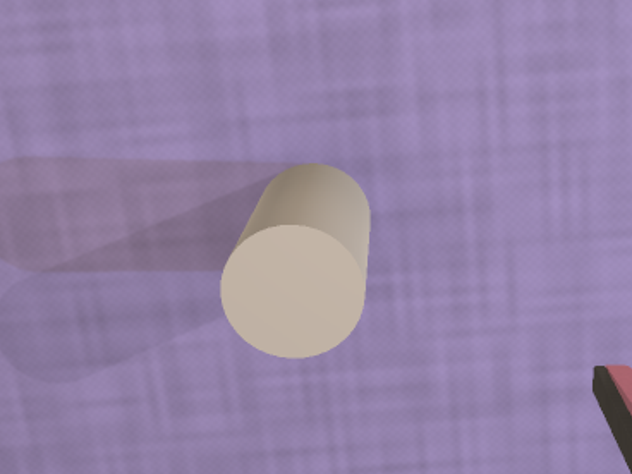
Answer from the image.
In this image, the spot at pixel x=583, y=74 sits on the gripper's right.
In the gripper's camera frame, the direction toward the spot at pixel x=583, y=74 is up.
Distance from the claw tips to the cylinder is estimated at 5.4 cm.
